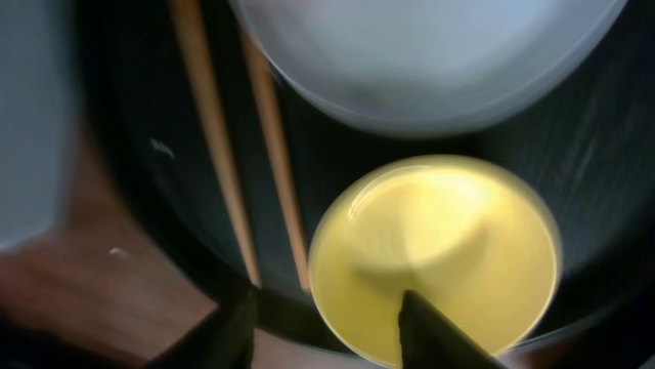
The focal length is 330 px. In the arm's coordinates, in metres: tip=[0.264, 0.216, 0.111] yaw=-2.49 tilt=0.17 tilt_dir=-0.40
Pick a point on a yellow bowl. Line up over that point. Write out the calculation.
Yellow bowl: at (437, 229)
Spot straight below the gripper: (341, 188)
Offset right in the picture ≈ 0.060 m
Offset up in the picture ≈ -0.023 m
Picture right, in the arm's axes = (cos(yaw), sin(yaw)) = (cos(-2.49), sin(-2.49)) = (-0.795, -0.606)
Picture up, in the arm's axes = (-sin(yaw), cos(yaw)) = (0.606, -0.795)
Move = offset right × picture right + offset up × picture up = 0.060 × (-0.795, -0.606) + (-0.023) × (0.606, -0.795) = (-0.062, -0.018) m
Target = tip + move = (0.264, 0.216) + (-0.062, -0.018) = (0.202, 0.198) m
Distance to move = √((-0.062)² + (-0.018)²) = 0.065 m
Lined up before the move (within 0.02 m)? 0.065 ≥ 0.02, so no
